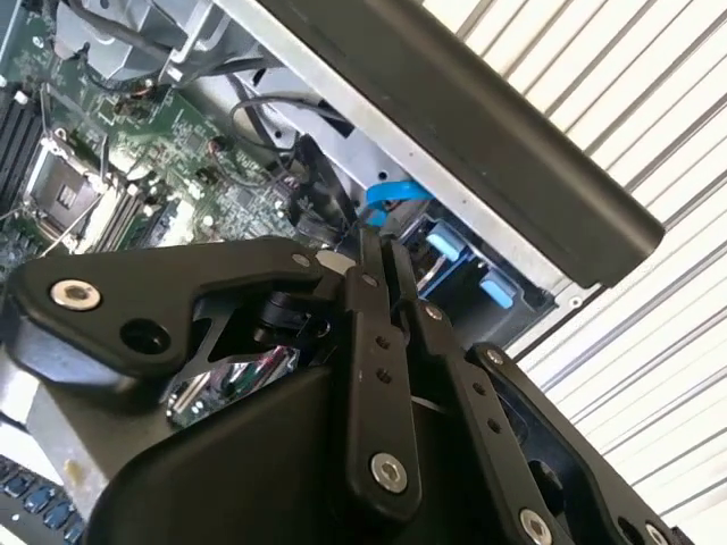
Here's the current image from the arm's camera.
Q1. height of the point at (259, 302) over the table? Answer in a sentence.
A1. Its height is 25.1 cm.

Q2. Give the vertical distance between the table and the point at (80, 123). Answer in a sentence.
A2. Its height is 0.0 cm.

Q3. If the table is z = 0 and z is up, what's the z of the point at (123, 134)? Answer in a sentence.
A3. It's 0.0 cm up.

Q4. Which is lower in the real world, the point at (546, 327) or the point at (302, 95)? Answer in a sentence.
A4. The point at (302, 95) is lower.

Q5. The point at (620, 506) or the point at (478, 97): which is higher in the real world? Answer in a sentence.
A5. It's the point at (620, 506).

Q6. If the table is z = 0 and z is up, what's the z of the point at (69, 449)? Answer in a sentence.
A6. Its height is 30.0 cm.

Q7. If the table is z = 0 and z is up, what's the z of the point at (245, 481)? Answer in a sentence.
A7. It's 29.8 cm up.

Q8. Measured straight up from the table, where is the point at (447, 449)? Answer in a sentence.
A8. It's 27.2 cm up.

